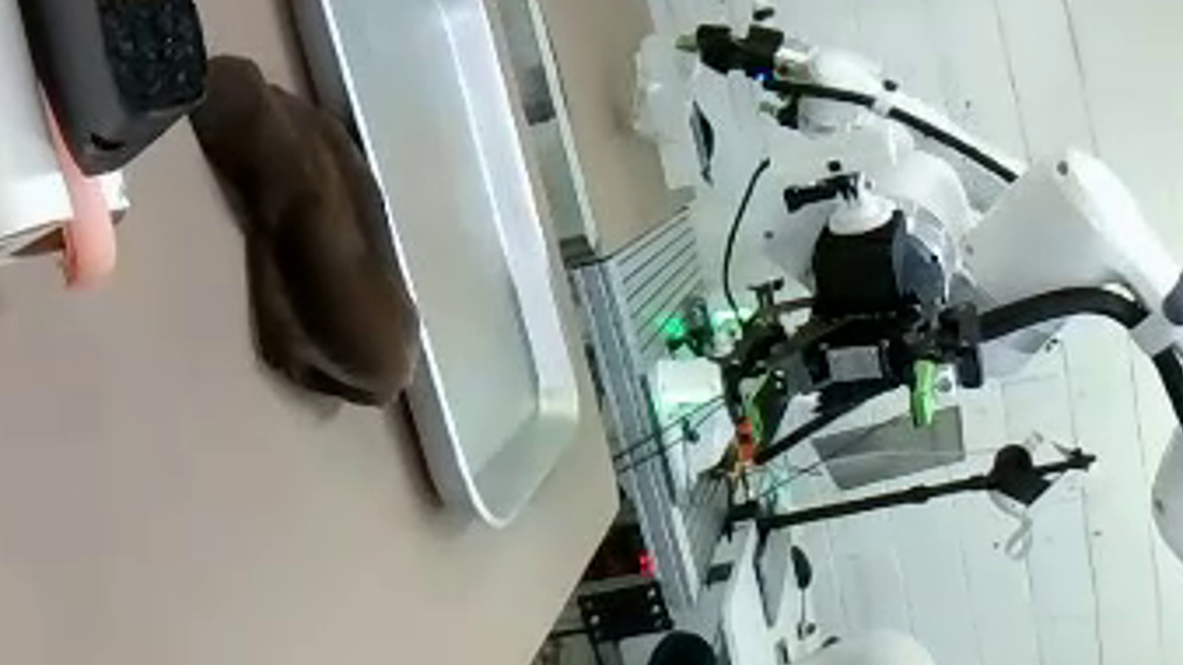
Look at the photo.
Give me the longest visible dimension of the crumpled brown cloth. Report lengths in metres. Use a full sentence.
The longest side of the crumpled brown cloth is approximately 0.171 meters.
